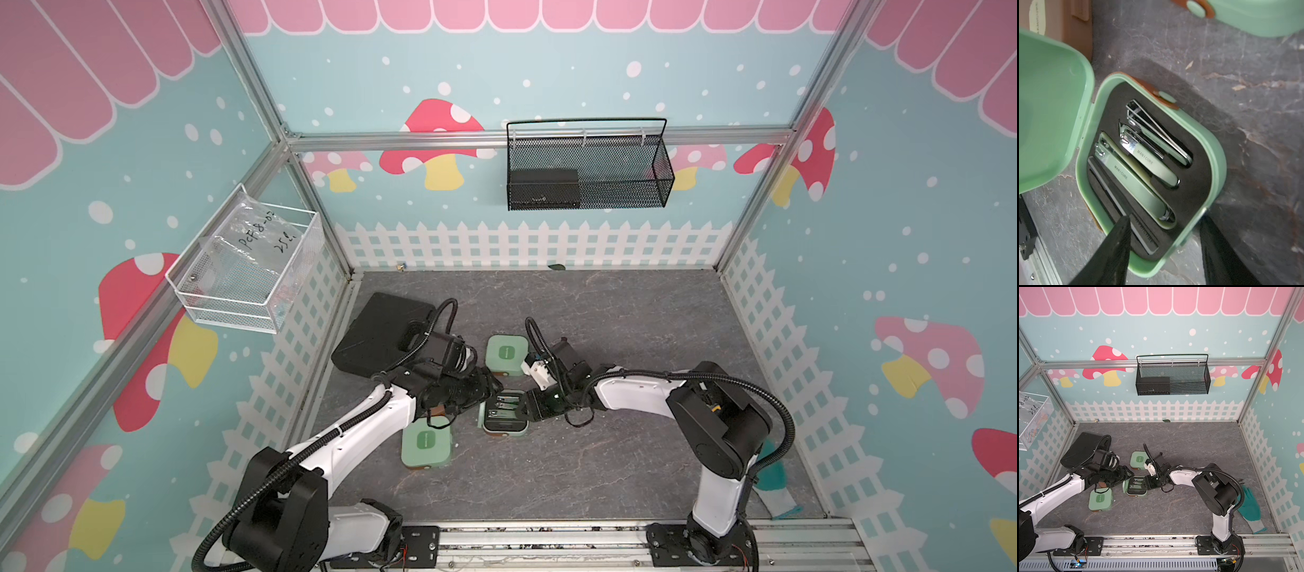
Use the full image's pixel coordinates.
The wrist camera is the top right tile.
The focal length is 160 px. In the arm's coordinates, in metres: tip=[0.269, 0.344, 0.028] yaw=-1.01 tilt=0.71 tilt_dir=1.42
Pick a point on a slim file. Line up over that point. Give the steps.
Slim file: pixel (1115, 197)
Where the gripper would land: (1174, 223)
Gap right in the image ~ -0.052 m
Gap up in the image ~ 0.007 m
Image right, in the arm's axes = (cos(yaw), sin(yaw)) = (cos(-1.01), sin(-1.01)) = (0.532, -0.847)
Image up, in the arm's axes = (-sin(yaw), cos(yaw)) = (0.847, 0.532)
Move = gap right * image right + gap up * image up = -0.052 * (0.532, -0.847) + 0.007 * (0.847, 0.532) = (-0.022, 0.048) m
New position = tip + move = (0.269, 0.344) + (-0.022, 0.048) = (0.247, 0.392) m
Length of the move = sqrt((-0.022)**2 + 0.048**2) = 0.053 m
Lined up before the move (within 0.02 m)? 0.053 >= 0.02, so no
